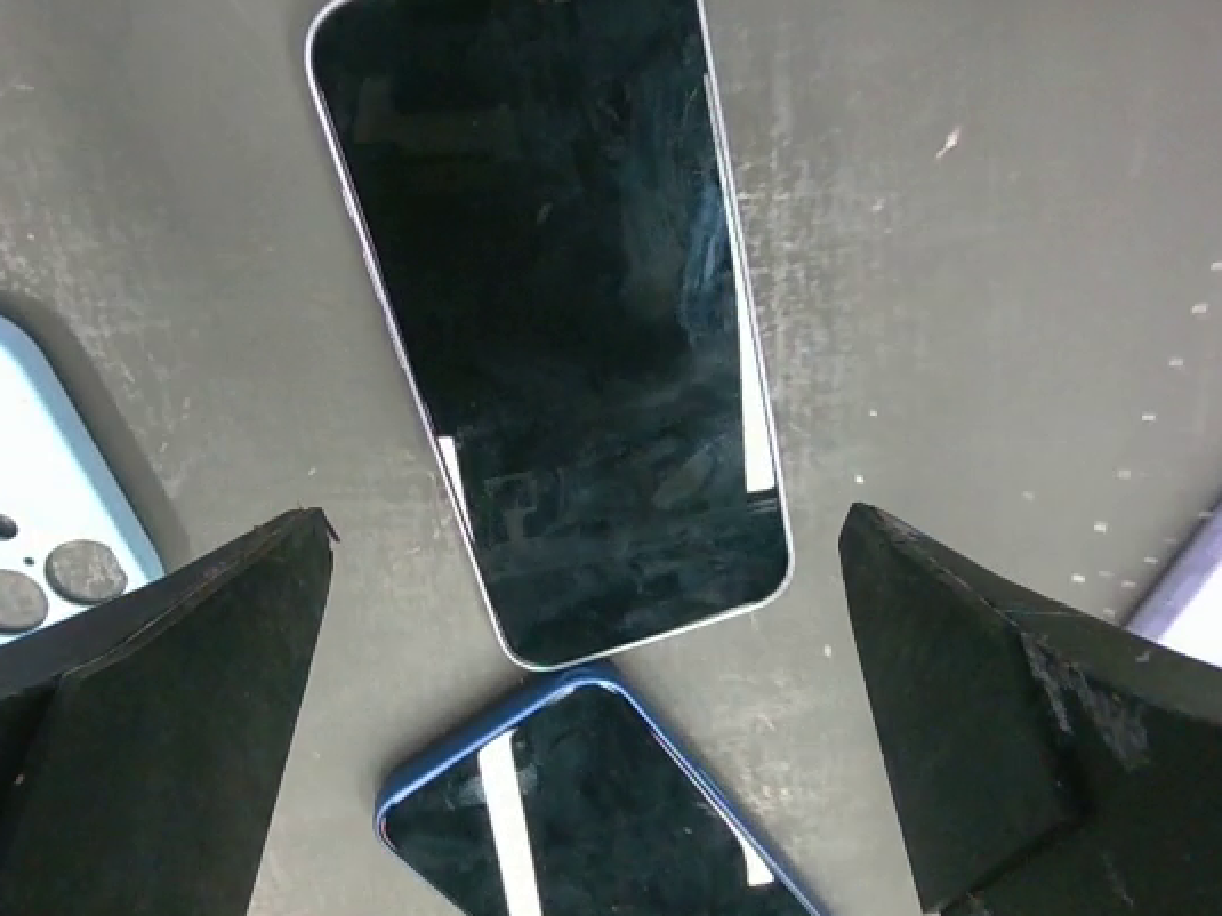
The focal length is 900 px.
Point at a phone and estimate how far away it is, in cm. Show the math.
Pixel: (521, 117)
Edge pixels: (396, 344), (741, 254)
Span in the image = √((741 − 396)² + (344 − 254)²) = 357 px
True span ≈ 7.1 cm
Distance from the camera = focal length × true span / span in the image = 900 × 7.1 / 357 = 17.9 cm
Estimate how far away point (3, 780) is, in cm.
6.8
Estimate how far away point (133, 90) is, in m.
0.159
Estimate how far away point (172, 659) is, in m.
0.095
